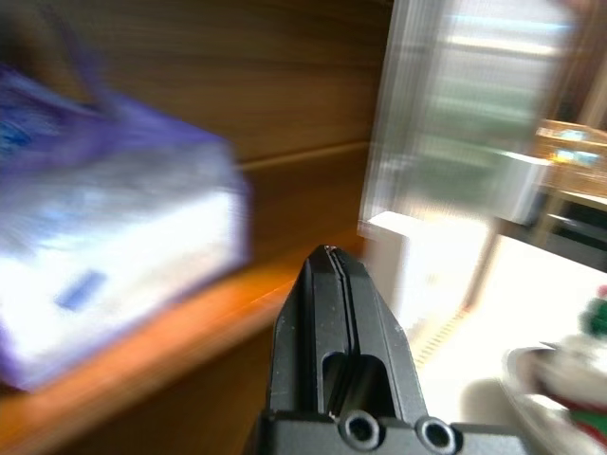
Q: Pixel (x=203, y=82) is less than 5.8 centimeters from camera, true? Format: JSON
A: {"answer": false}
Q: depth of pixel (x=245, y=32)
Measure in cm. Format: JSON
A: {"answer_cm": 12.2}
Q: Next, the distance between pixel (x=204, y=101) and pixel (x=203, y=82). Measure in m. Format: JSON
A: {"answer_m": 0.006}
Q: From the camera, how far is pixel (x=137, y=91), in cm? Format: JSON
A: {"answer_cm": 10.3}
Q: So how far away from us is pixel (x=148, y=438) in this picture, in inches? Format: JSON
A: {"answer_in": 5.0}
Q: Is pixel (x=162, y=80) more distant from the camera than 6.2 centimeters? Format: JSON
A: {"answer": true}
